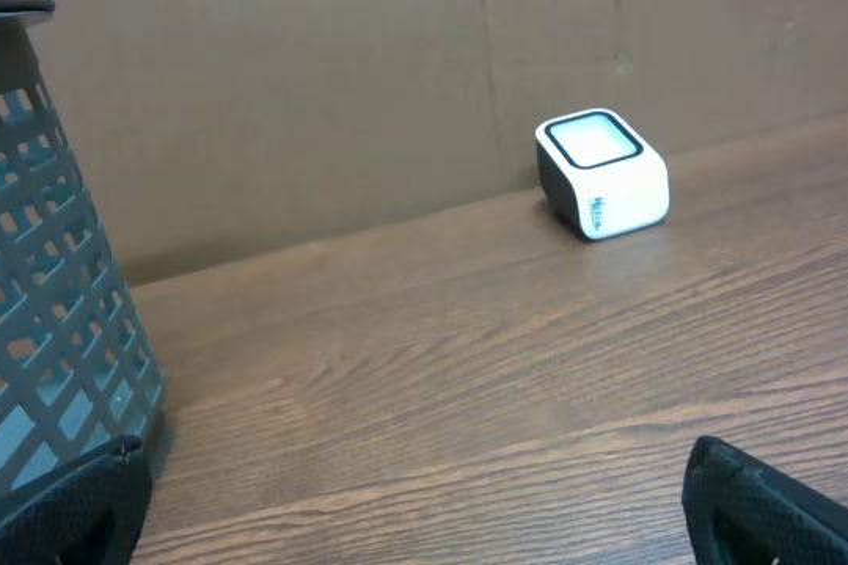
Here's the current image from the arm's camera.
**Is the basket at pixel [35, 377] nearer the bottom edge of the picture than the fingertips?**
no

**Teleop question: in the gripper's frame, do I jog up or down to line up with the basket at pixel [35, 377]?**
down

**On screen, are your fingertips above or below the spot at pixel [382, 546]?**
above

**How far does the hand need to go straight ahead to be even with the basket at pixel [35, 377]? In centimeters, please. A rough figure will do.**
roughly 11 cm

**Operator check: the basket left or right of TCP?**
left

